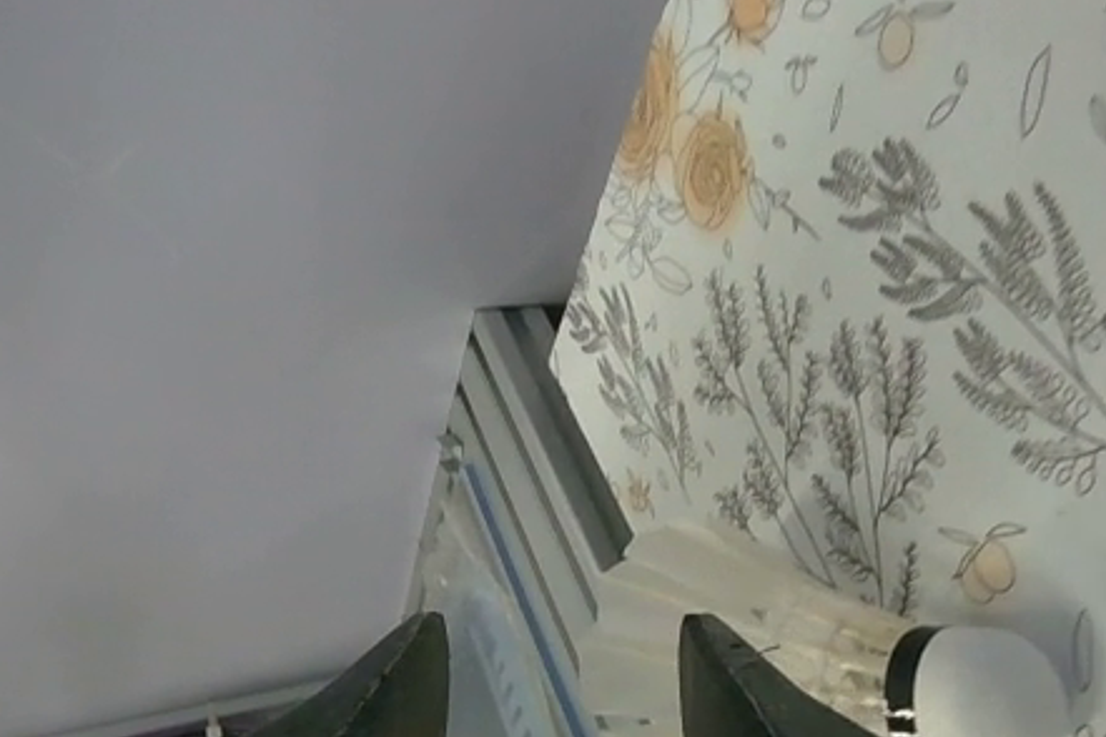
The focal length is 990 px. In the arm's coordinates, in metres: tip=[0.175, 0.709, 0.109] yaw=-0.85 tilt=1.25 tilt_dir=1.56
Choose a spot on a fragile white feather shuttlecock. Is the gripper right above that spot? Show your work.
Fragile white feather shuttlecock: at (969, 700)
Where the gripper would land: (974, 579)
Offset right in the image: about 0.020 m
Offset up in the image: about -0.014 m
Image right, in the arm's axes = (cos(yaw), sin(yaw)) = (cos(-0.85), sin(-0.85)) = (0.660, -0.751)
Image up, in the arm's axes = (-sin(yaw), cos(yaw)) = (0.751, 0.660)
Move = offset right * image right + offset up * image up = 0.020 * (0.660, -0.751) + (-0.014) * (0.751, 0.660) = (0.003, -0.024) m
Target = tip + move = (0.175, 0.709) + (0.003, -0.024) = (0.178, 0.685) m
Length of the move = sqrt(0.003^2 + (-0.024)^2) = 0.024 m
Lined up (within 0.02 m)? 0.024 >= 0.02, so no
